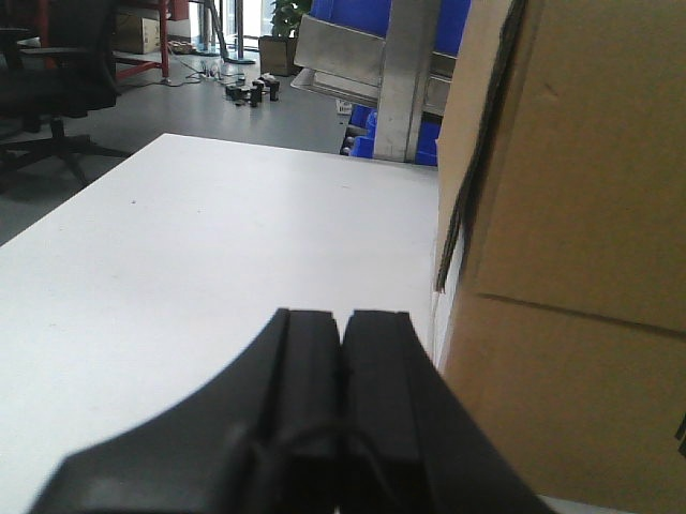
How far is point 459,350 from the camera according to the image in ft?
0.865

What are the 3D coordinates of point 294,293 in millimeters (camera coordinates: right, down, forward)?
(-31, 52, 455)

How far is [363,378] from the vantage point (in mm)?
85

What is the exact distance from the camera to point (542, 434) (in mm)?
277

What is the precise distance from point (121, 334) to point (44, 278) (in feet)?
0.352

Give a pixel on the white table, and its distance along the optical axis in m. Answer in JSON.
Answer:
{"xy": [214, 268], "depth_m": 0.481}

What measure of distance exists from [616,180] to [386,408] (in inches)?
6.94

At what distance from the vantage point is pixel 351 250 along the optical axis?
1.755 ft

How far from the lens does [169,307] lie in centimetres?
42.1

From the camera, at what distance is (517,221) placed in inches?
8.94

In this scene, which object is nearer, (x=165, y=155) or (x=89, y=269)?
(x=89, y=269)

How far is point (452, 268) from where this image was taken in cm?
27.5

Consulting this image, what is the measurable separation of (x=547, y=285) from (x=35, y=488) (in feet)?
0.881

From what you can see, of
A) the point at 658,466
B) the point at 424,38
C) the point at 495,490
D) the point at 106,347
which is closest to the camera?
the point at 495,490

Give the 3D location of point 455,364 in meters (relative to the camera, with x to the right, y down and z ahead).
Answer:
(0.063, 0.066, 0.268)

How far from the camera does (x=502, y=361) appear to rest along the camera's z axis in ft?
0.857

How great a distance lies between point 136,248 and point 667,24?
0.441 meters
